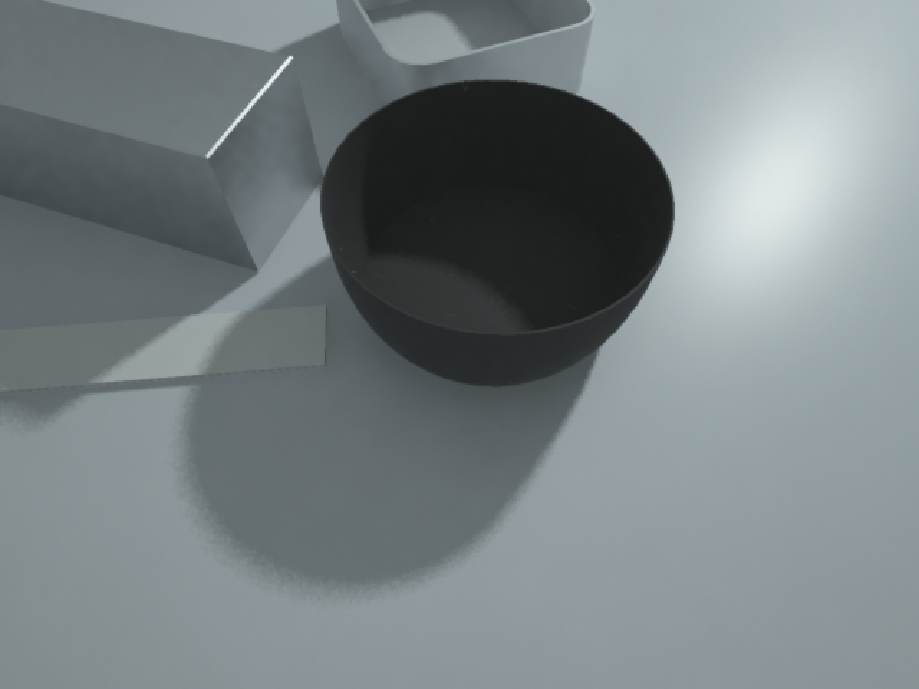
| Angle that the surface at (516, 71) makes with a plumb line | 0 degrees |
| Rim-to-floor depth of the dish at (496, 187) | 54 millimetres |
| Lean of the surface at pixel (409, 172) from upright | 15 degrees |
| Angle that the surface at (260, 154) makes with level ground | 90 degrees |
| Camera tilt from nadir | 32 degrees |
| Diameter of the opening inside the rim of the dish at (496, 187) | 136 millimetres |
